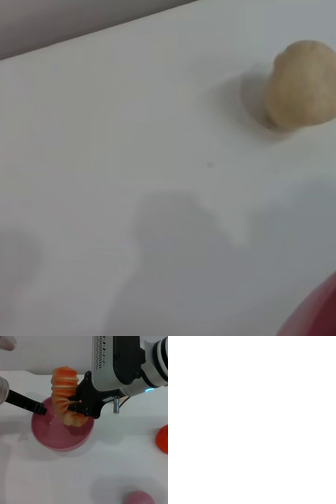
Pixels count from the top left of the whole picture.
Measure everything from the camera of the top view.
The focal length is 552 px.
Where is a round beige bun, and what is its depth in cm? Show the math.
Location: (308, 84)
Edges: (295, 42), (314, 125)
Apparent size = √((314 - 295)² + (125 - 42)²) = 85 px
True size ≈ 6.0 cm
Depth = focal length × true size / apparent size = 552 × 6.0 / 85 = 39.0 cm
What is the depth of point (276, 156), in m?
0.394
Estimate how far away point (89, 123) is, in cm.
37.5
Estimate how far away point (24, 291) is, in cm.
30.5
